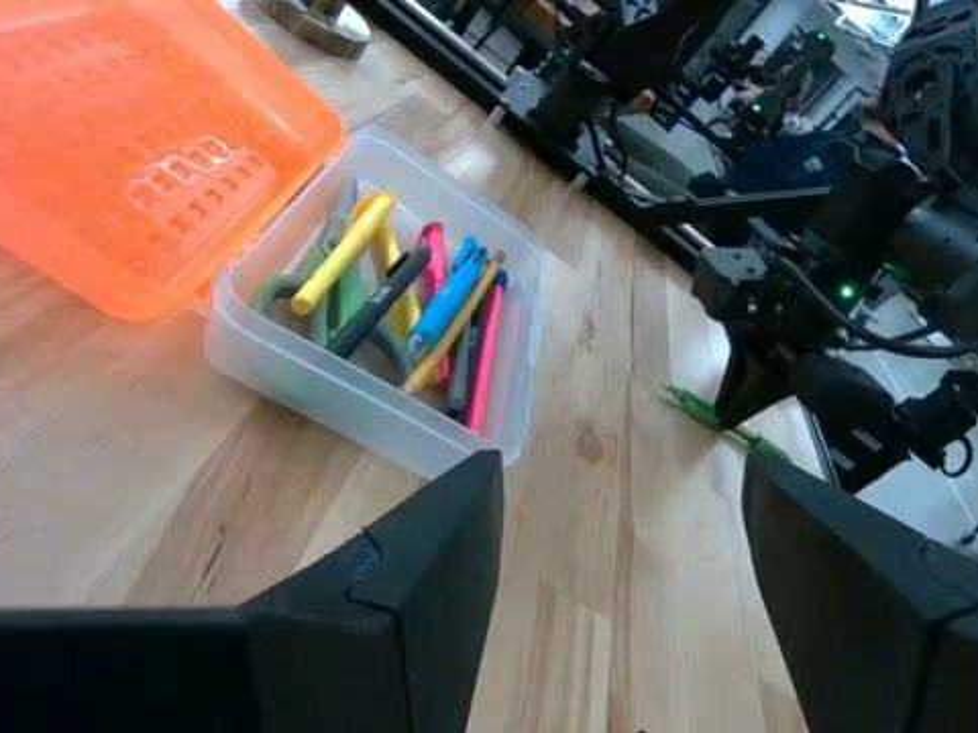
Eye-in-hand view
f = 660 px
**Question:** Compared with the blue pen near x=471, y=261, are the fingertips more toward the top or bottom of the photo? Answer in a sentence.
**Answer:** The fingertips are nearer the bottom of the photo than the blue pen near x=471, y=261.

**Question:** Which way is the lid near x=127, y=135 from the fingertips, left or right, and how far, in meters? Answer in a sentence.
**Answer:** Lining my fingers up with the lid near x=127, y=135 takes a sideways move of 0.210 meters left.

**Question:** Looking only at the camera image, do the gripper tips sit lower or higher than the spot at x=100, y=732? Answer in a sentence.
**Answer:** The gripper tips are higher in the camera image.

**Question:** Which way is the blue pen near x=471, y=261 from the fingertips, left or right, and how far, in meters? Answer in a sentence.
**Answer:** Lining my fingers up with the blue pen near x=471, y=261 takes a sideways move of 0.069 meters left.

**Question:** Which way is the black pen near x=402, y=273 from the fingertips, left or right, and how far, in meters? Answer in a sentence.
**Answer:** Lining my fingers up with the black pen near x=402, y=273 takes a sideways move of 0.096 meters left.

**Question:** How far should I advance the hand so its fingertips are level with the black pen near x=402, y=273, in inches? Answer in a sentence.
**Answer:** The along-axis distance from the fingertips to the black pen near x=402, y=273 works out to 9.0 inches.

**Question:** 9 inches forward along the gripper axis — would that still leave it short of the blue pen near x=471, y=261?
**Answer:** Yep.

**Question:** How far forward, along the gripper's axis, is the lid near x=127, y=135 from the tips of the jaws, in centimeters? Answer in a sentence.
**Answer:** Looking down the gripper's axis, the fingertips are behind the lid near x=127, y=135 by 21.3 centimeters.

